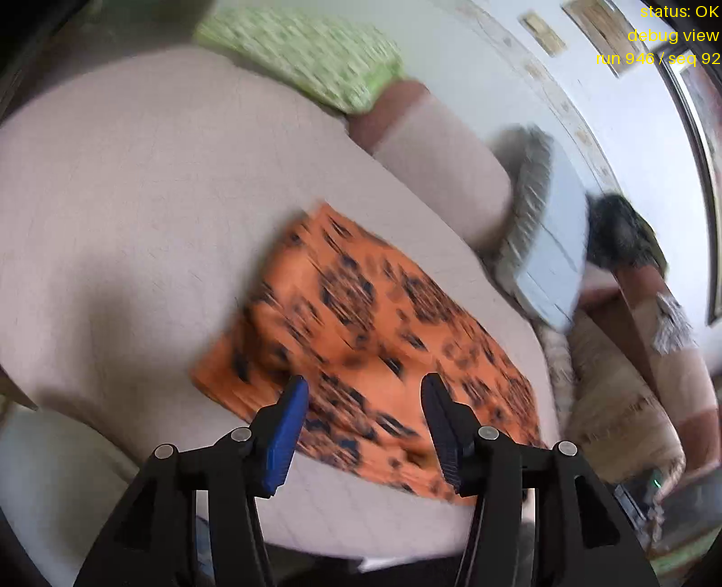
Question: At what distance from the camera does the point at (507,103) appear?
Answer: Depth: 53.4 centimeters.

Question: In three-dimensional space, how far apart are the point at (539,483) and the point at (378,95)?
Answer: approx 55.5 centimeters

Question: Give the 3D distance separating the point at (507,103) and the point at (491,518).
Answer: It comes to 85.9 centimeters.

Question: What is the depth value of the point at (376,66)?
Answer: Depth: 35.1 centimeters.

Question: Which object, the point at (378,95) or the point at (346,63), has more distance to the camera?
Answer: Farther: the point at (378,95)

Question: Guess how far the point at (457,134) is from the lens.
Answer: Looks like 42.3 centimeters.

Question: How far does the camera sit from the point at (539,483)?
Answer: Around 5.7 centimeters.

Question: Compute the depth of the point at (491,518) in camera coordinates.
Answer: I'd estimate 4.2 centimeters.

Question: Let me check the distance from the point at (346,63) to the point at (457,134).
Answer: The distance is about 23.7 centimeters.

